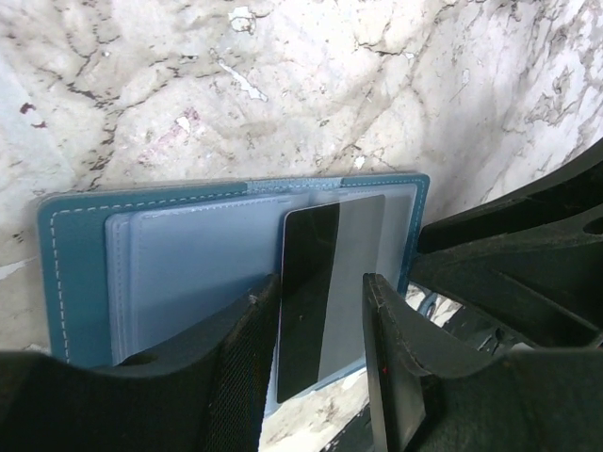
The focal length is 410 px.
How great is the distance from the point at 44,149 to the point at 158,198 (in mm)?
29

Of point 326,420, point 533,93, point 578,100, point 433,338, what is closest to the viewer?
point 433,338

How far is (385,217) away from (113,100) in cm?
11.6

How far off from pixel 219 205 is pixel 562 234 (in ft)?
0.41

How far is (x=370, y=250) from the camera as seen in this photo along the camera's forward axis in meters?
0.18

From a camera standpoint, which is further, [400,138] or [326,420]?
[326,420]

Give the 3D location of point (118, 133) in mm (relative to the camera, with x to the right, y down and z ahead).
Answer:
(-48, -24, 112)

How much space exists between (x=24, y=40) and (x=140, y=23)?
26mm

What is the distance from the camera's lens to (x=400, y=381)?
0.223 ft

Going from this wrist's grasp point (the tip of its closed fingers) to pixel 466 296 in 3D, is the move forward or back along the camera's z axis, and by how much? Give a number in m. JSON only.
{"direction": "forward", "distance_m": 0.030}

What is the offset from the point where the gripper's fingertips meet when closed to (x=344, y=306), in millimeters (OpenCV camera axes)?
(12, 16, 33)

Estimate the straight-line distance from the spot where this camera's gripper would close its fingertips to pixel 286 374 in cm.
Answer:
5.0

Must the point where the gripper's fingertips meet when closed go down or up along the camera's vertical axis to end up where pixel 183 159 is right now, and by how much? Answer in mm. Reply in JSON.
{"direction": "up", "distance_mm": 40}

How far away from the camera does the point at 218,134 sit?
5.08 inches

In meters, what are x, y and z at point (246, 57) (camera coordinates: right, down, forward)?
(-0.016, -0.051, 0.127)

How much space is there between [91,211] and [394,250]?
13.0 cm

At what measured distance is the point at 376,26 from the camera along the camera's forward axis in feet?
0.51

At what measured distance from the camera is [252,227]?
14.0cm

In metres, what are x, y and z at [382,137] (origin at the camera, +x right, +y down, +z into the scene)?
(0.035, -0.038, 0.176)

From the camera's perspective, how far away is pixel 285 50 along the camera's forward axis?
0.13 m

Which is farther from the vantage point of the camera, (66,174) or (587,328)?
(587,328)

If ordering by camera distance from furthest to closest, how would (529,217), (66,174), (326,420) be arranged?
1. (326,420)
2. (529,217)
3. (66,174)

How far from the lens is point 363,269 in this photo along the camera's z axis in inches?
7.19

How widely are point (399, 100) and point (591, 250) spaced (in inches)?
3.88

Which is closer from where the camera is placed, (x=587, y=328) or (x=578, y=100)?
(x=587, y=328)

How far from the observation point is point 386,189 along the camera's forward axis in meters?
0.18

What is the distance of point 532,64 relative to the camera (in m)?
0.24
